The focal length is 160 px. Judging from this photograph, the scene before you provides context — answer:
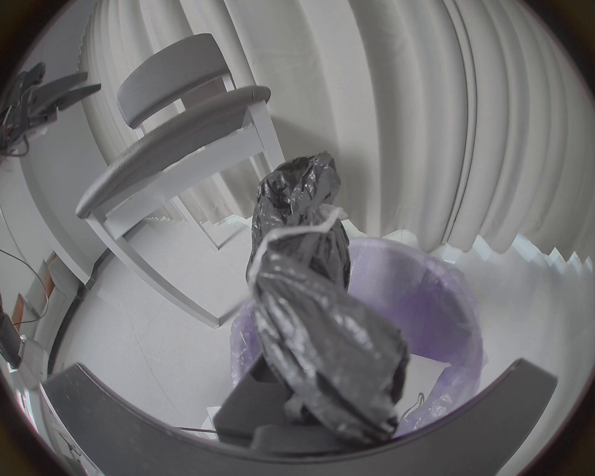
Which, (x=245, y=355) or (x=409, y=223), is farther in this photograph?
(x=409, y=223)

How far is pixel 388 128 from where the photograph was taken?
0.832 ft

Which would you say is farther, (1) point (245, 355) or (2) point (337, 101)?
(2) point (337, 101)

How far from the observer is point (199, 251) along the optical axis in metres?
0.720

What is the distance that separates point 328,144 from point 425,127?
0.236m

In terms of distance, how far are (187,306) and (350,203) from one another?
53.0 centimetres

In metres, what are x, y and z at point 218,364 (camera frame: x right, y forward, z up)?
(-0.200, 0.317, -0.319)

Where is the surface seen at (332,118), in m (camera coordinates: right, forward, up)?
(0.087, 0.336, 0.297)

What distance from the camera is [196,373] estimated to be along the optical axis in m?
0.304

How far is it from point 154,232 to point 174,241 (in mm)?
650

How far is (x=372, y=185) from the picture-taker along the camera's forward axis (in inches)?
13.65

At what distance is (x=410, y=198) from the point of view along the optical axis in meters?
0.353

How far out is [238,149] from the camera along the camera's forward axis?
203 millimetres

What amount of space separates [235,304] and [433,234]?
0.577m

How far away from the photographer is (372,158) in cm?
30.2

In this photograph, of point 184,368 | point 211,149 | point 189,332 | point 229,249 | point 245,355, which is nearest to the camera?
point 245,355

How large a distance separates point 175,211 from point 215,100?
4.188ft

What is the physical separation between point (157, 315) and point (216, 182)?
646 mm

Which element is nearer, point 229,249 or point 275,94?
point 275,94

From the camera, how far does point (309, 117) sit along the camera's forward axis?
0.333 metres

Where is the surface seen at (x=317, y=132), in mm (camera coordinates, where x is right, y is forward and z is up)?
(51, 359, 269)

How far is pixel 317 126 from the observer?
350mm

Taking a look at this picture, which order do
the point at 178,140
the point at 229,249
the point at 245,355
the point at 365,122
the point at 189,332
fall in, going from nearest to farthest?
the point at 245,355 < the point at 178,140 < the point at 365,122 < the point at 189,332 < the point at 229,249
